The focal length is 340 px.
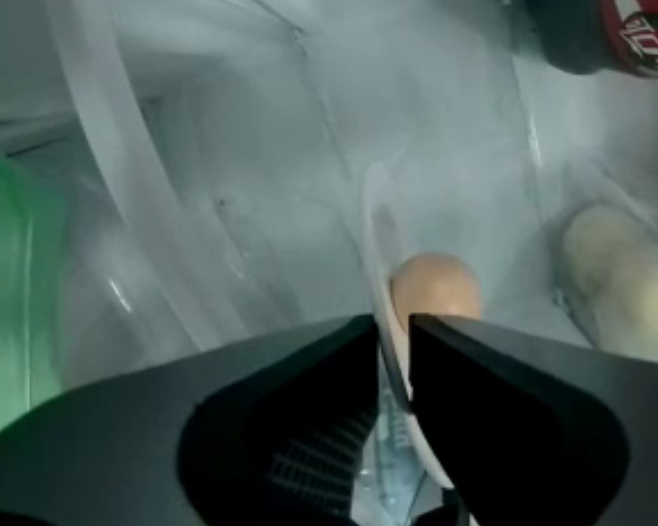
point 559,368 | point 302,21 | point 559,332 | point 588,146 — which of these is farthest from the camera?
point 559,332

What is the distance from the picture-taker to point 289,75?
299 mm

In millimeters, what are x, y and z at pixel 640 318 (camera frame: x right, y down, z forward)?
(250, 66, 224)

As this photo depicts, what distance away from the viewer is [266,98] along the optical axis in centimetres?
31.3

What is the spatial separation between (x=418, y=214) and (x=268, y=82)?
0.210m

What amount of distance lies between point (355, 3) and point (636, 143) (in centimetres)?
35.2

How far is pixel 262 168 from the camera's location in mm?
352

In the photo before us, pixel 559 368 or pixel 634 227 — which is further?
pixel 634 227

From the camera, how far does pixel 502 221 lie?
1.184 ft

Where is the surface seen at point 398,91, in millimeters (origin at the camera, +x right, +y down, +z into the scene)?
(64, -164, 296)

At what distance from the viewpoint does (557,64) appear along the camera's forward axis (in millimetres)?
215

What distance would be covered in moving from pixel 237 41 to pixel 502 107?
0.860ft

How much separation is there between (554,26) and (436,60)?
4.79 inches

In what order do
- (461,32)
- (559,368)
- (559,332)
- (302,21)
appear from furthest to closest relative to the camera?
(559,332), (461,32), (302,21), (559,368)

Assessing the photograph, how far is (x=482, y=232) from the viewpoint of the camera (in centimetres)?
37.1

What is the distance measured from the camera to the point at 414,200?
358 mm

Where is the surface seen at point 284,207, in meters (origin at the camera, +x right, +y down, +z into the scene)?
(-0.048, -0.058, 0.373)

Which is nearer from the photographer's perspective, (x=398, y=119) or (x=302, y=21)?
(x=302, y=21)

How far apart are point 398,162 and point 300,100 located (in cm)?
11.8

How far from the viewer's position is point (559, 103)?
10.85 inches

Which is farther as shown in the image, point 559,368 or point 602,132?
point 602,132

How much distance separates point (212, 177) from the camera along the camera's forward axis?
1.184ft

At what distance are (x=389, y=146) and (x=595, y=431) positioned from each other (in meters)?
0.318
